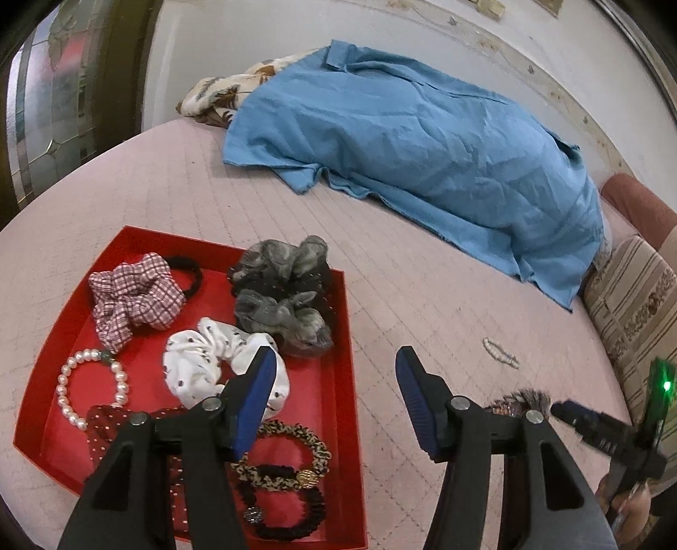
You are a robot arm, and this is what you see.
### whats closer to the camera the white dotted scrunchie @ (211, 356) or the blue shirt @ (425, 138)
The white dotted scrunchie.

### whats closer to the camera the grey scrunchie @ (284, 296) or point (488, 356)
The grey scrunchie @ (284, 296).

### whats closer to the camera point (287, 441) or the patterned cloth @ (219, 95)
Point (287, 441).

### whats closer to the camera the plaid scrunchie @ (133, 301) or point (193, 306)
The plaid scrunchie @ (133, 301).

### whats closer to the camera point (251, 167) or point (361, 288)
Point (361, 288).

